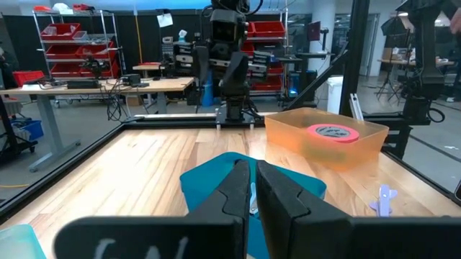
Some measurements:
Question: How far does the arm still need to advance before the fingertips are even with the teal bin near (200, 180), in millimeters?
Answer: 228mm

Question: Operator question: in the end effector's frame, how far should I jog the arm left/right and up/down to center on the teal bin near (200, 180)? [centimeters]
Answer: Left: 6.2cm, down: 14.4cm

